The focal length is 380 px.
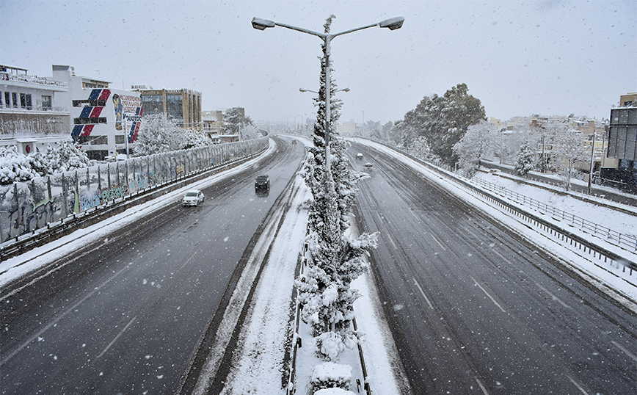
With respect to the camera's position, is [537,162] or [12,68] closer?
[12,68]

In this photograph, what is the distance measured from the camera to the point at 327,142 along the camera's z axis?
30.5 feet

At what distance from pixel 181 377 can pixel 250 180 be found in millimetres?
39602

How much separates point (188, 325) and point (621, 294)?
1787 centimetres

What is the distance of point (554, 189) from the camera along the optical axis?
160 ft

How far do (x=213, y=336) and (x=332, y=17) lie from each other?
10747 mm

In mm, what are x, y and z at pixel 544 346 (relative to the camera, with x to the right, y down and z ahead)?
(7455, 4934, 12453)

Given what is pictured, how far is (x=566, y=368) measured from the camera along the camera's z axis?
11.4 meters

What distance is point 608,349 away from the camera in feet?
40.2

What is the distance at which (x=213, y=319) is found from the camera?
14.0m

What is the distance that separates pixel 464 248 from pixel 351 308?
47.2 ft

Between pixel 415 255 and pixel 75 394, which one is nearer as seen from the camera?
pixel 75 394

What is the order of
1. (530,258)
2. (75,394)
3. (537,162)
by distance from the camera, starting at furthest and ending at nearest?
(537,162) > (530,258) > (75,394)

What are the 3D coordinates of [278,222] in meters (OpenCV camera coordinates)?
(-2.98, 1.83, 28.05)

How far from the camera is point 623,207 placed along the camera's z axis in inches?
1447

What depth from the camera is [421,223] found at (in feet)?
92.8

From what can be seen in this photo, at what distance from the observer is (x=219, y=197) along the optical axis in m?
37.9

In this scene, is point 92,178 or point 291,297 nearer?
point 291,297

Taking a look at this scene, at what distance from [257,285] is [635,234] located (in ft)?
114

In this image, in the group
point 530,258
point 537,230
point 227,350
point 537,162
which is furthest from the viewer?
point 537,162

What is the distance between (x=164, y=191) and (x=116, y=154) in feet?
108

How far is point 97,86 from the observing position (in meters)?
74.4

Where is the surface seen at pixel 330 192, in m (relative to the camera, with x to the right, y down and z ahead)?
(0.31, -0.12, 9.78)
